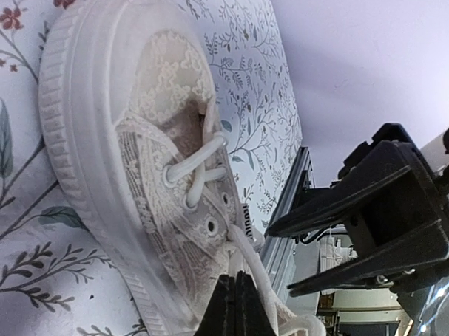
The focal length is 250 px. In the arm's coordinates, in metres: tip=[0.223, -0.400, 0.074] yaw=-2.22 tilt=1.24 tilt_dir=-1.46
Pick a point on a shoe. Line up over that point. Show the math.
Shoe: pixel (135, 141)
Going straight down, the gripper lands at: (206, 280)
Error right in the image ≈ -0.038 m
Error up in the image ≈ 0.053 m
Image right, in the arm's axes = (cos(yaw), sin(yaw)) = (cos(-2.22), sin(-2.22)) = (-0.605, -0.797)
Image up, in the arm's axes = (-sin(yaw), cos(yaw)) = (0.797, -0.605)
Move = error right · image right + error up · image up = -0.038 · (-0.605, -0.797) + 0.053 · (0.797, -0.605) = (0.065, -0.002) m
New position = tip + move = (0.223, -0.400) + (0.065, -0.002) = (0.288, -0.402) m
Length of the move = √(0.065² + (-0.002)²) = 0.065 m
Lined up already (within 0.02 m)? 0.065 ≥ 0.02, so no
